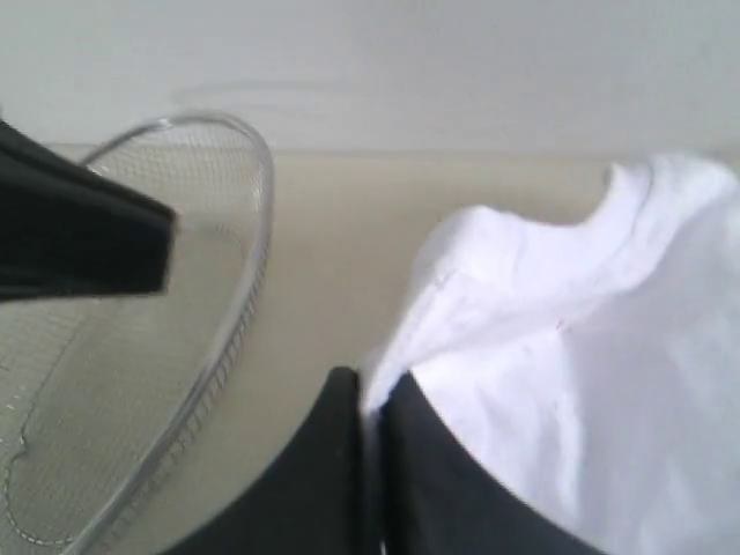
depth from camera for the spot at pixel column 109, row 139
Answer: roughly 53.4 cm
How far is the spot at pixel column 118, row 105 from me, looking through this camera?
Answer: roughly 48.6 cm
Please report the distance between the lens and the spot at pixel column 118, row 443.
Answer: roughly 33.8 cm
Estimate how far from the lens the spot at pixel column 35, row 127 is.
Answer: roughly 56.7 cm
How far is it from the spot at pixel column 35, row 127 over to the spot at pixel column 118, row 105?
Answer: roughly 14.2 cm
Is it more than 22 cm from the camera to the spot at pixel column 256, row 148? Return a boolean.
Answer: true
